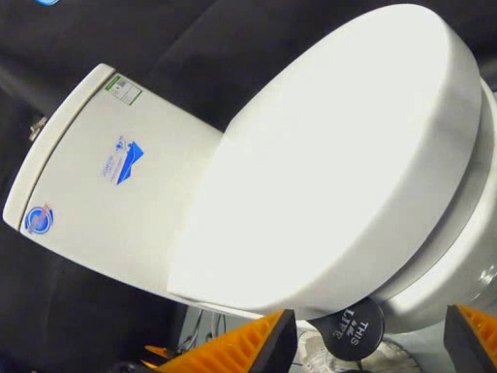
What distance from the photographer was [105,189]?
1.579 ft

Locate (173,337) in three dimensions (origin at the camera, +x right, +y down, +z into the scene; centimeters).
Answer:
(-41.7, 77.6, 130.8)

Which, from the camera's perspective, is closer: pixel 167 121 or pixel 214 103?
pixel 167 121

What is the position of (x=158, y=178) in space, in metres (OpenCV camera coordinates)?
(-0.158, -0.014, 0.533)

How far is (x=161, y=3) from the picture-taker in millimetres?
626

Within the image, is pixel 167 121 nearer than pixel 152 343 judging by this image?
Yes

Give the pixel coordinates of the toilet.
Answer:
(467,247)

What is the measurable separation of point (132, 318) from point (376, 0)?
1.464m

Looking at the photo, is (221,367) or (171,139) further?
(171,139)

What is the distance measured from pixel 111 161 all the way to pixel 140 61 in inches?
18.77

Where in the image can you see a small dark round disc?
(351, 329)

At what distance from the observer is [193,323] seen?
1210 mm

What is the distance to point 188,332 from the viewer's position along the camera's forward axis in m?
1.241

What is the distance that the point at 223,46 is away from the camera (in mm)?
688

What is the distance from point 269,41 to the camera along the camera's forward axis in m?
0.637

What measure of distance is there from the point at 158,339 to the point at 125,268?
1045 mm

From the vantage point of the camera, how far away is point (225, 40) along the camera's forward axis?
67.3 cm

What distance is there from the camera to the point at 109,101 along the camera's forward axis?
20.66 inches

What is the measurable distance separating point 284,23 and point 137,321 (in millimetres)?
1327
